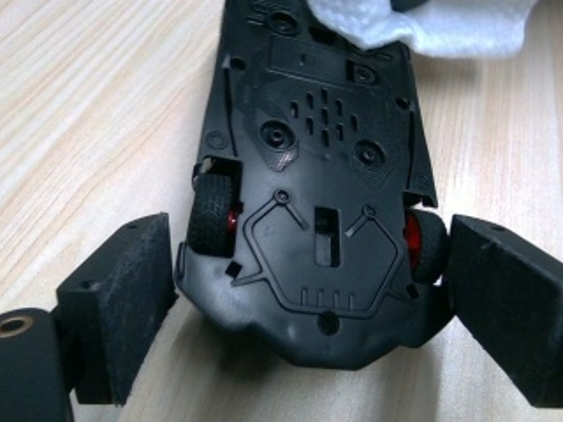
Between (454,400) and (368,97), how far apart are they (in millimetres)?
85

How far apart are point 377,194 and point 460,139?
8.1 centimetres

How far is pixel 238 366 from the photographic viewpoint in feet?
0.34

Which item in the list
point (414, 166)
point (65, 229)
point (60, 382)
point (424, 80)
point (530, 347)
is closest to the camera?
point (60, 382)

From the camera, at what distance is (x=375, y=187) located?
0.305 feet

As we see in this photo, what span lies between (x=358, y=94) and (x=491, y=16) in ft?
0.25

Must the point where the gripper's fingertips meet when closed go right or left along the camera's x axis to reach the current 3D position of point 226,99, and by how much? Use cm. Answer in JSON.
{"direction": "left", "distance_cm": 2.1}

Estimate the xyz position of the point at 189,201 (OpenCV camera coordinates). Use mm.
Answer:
(-32, -3, 133)

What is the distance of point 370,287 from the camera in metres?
0.08

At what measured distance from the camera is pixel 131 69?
0.17m

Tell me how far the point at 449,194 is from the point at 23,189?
0.499 ft

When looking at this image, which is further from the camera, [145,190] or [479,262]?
[145,190]

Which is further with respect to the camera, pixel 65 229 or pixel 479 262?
pixel 65 229

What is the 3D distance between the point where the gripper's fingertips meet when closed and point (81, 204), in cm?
7.9

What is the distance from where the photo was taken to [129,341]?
0.07 m

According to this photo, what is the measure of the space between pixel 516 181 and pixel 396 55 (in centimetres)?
6.8

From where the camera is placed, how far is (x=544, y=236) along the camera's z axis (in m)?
0.13

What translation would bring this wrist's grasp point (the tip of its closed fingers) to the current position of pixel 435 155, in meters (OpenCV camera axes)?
(0.052, -0.029, 0.034)

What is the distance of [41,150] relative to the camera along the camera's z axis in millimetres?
142

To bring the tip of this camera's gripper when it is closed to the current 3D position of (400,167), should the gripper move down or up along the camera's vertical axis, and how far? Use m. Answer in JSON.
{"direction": "up", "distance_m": 0.018}

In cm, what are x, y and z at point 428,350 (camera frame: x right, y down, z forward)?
(4.2, 4.0, 10.9)

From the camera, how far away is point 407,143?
0.331 feet

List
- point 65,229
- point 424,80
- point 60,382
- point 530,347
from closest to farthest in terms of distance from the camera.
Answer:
point 60,382 → point 530,347 → point 65,229 → point 424,80

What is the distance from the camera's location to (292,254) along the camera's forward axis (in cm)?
8.2

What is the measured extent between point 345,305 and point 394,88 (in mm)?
65

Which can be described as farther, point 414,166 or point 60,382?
point 414,166

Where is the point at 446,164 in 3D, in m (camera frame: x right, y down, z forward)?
(0.062, -0.018, 0.146)
